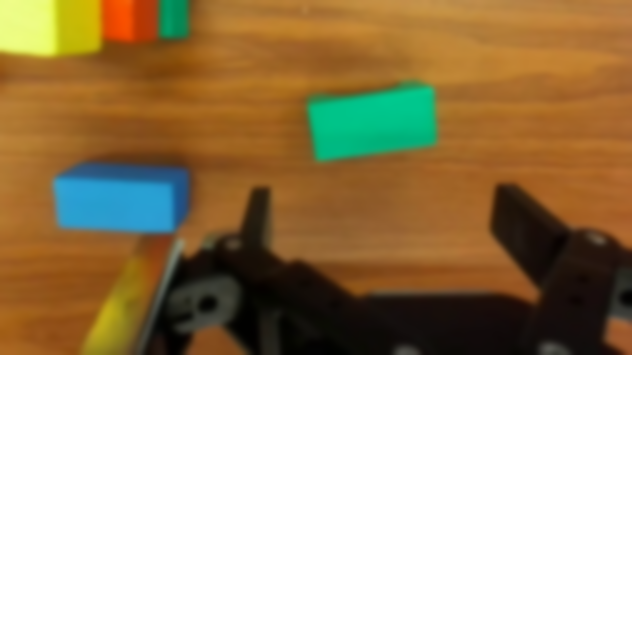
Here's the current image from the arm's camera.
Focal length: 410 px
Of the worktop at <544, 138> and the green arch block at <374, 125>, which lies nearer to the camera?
the green arch block
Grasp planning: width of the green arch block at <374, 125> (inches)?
roughly 1.2 inches
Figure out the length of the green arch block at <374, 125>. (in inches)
roughly 2.4 inches
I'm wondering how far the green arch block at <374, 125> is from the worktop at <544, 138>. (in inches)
roughly 4.5 inches
